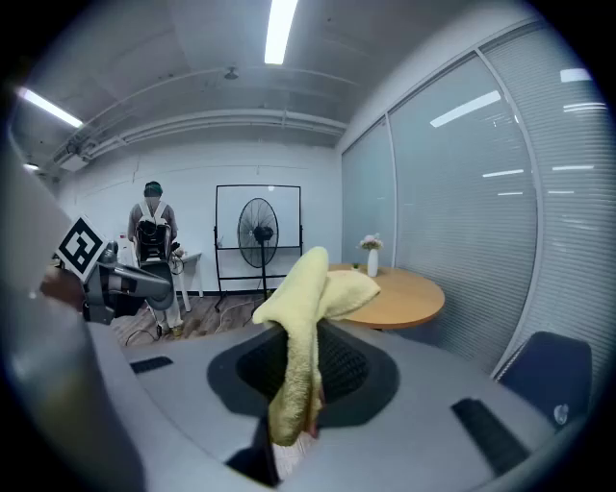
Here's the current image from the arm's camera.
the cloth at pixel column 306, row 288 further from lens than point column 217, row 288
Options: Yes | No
No
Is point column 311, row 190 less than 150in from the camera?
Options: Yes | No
Yes
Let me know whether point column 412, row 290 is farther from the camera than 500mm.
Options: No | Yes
Yes
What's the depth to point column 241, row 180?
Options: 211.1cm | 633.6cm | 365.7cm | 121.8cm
211.1cm
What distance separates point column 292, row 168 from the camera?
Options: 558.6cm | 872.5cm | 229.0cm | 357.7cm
229.0cm
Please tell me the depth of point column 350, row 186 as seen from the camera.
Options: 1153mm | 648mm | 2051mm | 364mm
2051mm
